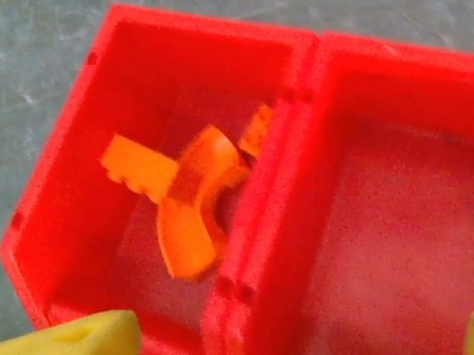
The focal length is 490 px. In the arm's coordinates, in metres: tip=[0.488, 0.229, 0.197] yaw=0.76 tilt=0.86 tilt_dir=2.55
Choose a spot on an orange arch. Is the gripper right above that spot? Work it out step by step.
Orange arch: pixel (186, 198)
Going straight down, the gripper lands at: (387, 339)
Error right in the image ≈ -0.102 m
Error up in the image ≈ 0.073 m
Image right, in the arm's axes = (cos(yaw), sin(yaw)) = (cos(0.76), sin(0.76)) = (0.725, 0.689)
Image up, in the arm's axes = (-sin(yaw), cos(yaw)) = (-0.689, 0.725)
Move = error right × image right + error up × image up = -0.102 × (0.725, 0.689) + 0.073 × (-0.689, 0.725) = (-0.124, -0.017) m
New position = tip + move = (0.488, 0.229) + (-0.124, -0.017) = (0.364, 0.212) m
Length of the move = √((-0.124)² + (-0.017)²) = 0.125 m
Lined up (within 0.02 m)? 0.125 ≥ 0.02, so no
